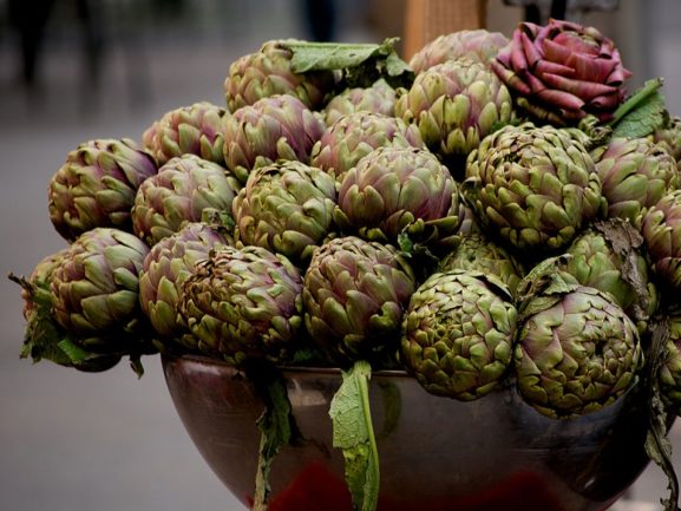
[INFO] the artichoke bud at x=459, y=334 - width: 8 centimeters
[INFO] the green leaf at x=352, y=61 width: 3 centimeters
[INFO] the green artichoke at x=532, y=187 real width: 10 centimeters
